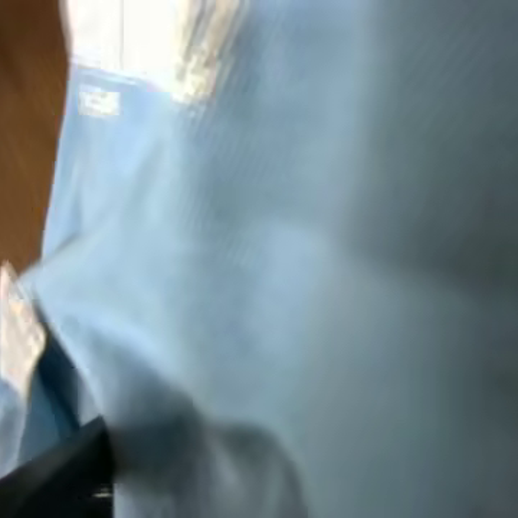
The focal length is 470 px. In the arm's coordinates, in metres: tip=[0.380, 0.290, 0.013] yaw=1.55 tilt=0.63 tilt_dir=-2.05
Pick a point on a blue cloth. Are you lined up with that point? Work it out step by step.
Blue cloth: pixel (396, 278)
Where the gripper would land, going straight down: (315, 418)
Gap right in the picture ≈ 0.013 m
Gap up in the picture ≈ 0.031 m
Picture right, in the arm's axes = (cos(yaw), sin(yaw)) = (cos(1.55), sin(1.55)) = (0.021, 1.000)
Picture up, in the arm's axes = (-sin(yaw), cos(yaw)) = (-1.000, 0.021)
Move = gap right × picture right + gap up × picture up = 0.013 × (0.021, 1.000) + 0.031 × (-1.000, 0.021) = (-0.031, 0.014) m
Goal = tip + move = (0.380, 0.290) + (-0.031, 0.014) = (0.349, 0.304) m
Distance to move = √((-0.031)² + 0.014²) = 0.034 m
Lined up (within 0.02 m)? 0.034 ≥ 0.02, so no
